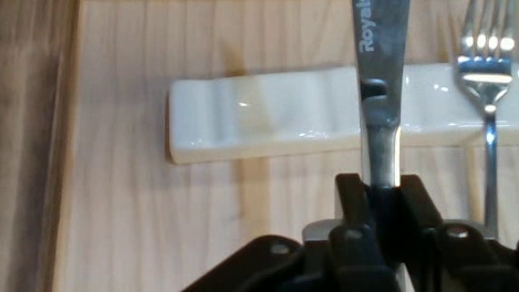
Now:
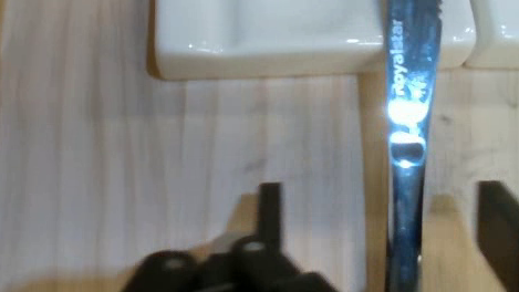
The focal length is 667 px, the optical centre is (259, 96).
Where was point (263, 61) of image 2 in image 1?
[239, 149]
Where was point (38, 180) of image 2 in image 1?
[99, 233]
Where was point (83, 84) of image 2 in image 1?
[125, 170]
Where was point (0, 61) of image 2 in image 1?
[72, 158]
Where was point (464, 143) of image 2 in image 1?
hidden
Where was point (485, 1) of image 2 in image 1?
hidden
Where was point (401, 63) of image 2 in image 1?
moved
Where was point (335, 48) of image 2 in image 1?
[283, 139]
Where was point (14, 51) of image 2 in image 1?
[81, 152]
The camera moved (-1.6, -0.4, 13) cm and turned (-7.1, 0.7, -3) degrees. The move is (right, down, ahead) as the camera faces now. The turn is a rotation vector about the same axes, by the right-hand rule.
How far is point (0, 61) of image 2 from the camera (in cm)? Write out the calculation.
Match in image 1: (72, 158)
Lens distortion: small
Without the rotation = (72, 158) rotated by (7.1, -0.7, 3) degrees = (63, 65)
Shift in x = 63 - 0 = 63 px
Pixels from centre = 63 - 259 = -196 px
Depth = (focal length * move right - pixels from centre * move ahead) / shift = (667 * (-1.6) - (-196) * 13) / 63 = (-1067.2 - (-2548)) / 63 = 1480.8 / 63 = 23.5 cm
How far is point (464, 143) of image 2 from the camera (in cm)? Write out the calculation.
Match in image 1: hidden, so can't triangulate
Estimated depth ~ 22.9 cm
